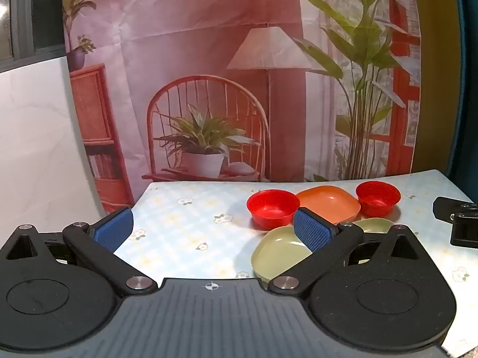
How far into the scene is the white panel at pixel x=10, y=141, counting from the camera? Looks like 79.1 cm.
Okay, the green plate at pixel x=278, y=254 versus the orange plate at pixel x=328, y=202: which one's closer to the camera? The green plate is in front.
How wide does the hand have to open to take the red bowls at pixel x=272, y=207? 11.5 cm wide.
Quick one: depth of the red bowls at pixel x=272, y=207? The red bowls at pixel x=272, y=207 sits about 57.6 cm away.
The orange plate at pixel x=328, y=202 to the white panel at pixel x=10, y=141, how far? ~117.1 cm
